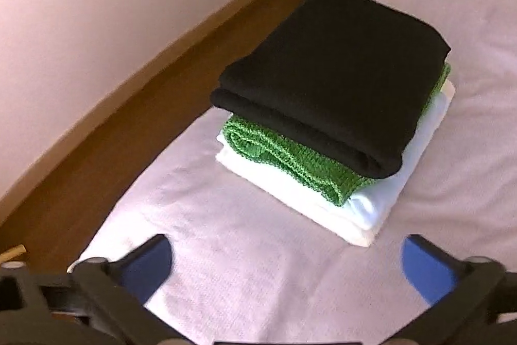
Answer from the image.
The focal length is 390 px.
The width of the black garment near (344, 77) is 19.3 cm.
